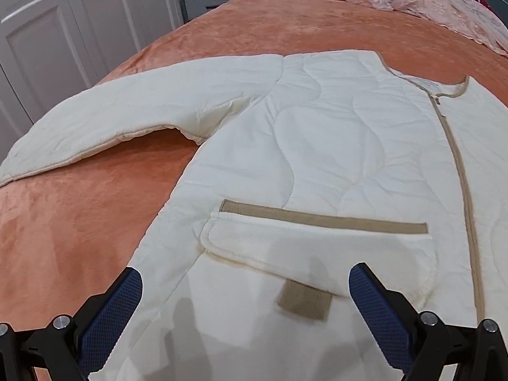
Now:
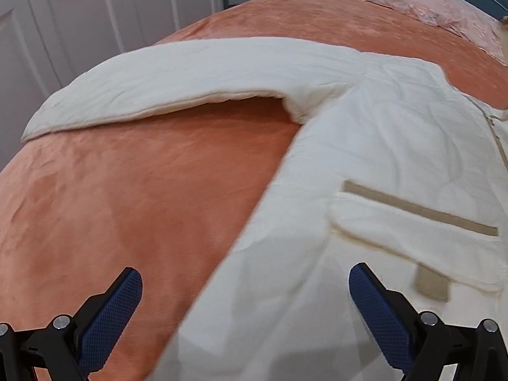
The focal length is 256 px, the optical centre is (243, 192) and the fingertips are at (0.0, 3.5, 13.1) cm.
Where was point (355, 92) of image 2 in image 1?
[257, 104]
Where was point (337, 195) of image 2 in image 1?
[212, 215]
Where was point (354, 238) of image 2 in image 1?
[219, 257]
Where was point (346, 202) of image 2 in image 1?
[219, 222]
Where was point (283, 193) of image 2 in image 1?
[165, 218]
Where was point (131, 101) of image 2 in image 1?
[69, 147]
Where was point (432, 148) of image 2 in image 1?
[342, 147]
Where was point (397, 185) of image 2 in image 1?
[285, 195]
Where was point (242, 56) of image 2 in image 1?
[155, 89]
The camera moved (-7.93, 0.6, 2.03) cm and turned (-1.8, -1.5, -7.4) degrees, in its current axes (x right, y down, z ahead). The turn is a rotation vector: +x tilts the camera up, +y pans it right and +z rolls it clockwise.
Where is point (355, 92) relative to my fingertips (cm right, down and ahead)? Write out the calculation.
Match in image 1: (257, 104)
Lens distortion: too large to triangulate
Estimated depth: about 22.7 cm
Right of the camera: about 11.2 cm
Down from the camera: about -10.1 cm
From the fingertips = (right, down, depth) - fingertips = (11.2, -10.1, 22.7) - (0.0, 3.5, 13.1) = (11.2, -13.6, 9.6) cm
Would closing now pinch that exact spot? no
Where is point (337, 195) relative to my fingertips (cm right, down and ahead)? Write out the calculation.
Match in image 1: (212, 215)
Lens distortion: small
Without the rotation = (212, 215) rotated by (1.8, 1.5, 7.4) degrees = (217, 203)
Parallax in x = 217 - 337 = -120 px
Pixels from centre = 217 - 243 = -26 px
Depth = (focal length * move right - pixels from centre * move ahead) / parallax = (256 * (-7.93) - (-26) * 2.03) / (-120) = (-2030.08 - (-52.78)) / (-120) = -1977.3 / (-120) = 16.5 cm
Right of the camera: about 6.3 cm
Down from the camera: about 0.1 cm
From the fingertips = (right, down, depth) - fingertips = (6.3, 0.1, 16.5) - (0.0, 3.5, 13.1) = (6.3, -3.4, 3.4) cm
Would closing now pinch that exact spot? no
